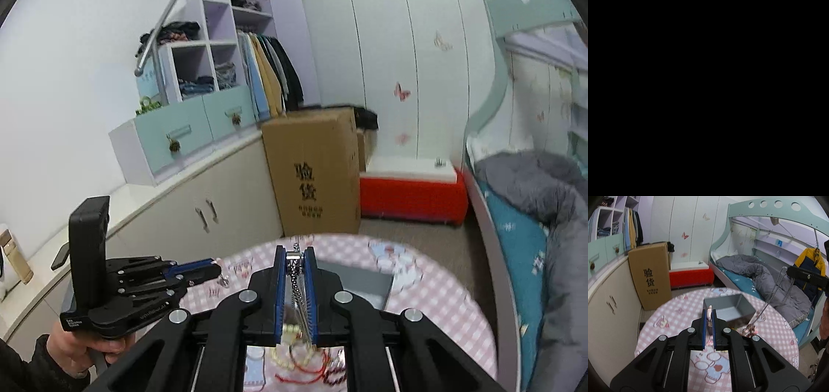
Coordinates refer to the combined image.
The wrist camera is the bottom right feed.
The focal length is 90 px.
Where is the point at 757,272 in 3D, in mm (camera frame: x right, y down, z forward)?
(643, -228, 1117)

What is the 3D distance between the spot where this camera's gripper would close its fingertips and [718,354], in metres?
0.154

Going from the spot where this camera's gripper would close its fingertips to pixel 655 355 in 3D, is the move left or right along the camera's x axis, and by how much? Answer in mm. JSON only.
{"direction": "left", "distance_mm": 38}

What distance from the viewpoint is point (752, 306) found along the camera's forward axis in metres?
0.267

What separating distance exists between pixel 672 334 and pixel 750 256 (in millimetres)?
1854

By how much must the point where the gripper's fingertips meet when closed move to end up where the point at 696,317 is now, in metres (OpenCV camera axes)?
(-0.041, 0.060, 0.166)

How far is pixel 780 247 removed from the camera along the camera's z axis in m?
1.305

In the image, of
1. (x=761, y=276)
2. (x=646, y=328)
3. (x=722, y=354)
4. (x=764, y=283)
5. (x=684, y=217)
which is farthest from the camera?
(x=684, y=217)

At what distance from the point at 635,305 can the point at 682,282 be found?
825 millimetres

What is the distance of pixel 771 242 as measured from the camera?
147.7cm

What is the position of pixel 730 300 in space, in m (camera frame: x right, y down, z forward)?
(0.077, 0.040, 0.324)

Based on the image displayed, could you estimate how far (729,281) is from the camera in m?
1.234

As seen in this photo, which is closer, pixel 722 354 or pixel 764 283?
pixel 722 354

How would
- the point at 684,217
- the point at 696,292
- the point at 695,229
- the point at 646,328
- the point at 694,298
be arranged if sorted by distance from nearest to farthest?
the point at 646,328 → the point at 694,298 → the point at 696,292 → the point at 684,217 → the point at 695,229

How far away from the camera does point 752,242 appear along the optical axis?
6.188ft

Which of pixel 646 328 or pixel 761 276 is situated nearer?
pixel 646 328

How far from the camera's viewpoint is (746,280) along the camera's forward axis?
1207 mm

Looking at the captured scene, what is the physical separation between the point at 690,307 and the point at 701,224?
157.5 cm

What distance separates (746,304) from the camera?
0.965 feet

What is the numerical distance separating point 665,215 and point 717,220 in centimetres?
92.0

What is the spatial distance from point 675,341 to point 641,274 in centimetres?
104.7

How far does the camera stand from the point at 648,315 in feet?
3.367

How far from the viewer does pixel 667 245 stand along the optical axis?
1.064 m

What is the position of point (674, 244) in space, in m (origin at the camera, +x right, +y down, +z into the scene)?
(-0.593, -0.763, 1.394)

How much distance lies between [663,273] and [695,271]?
2.013ft

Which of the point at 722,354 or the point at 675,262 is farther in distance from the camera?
the point at 675,262

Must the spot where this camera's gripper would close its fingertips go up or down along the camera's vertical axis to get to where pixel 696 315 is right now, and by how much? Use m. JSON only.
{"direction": "down", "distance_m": 0.054}
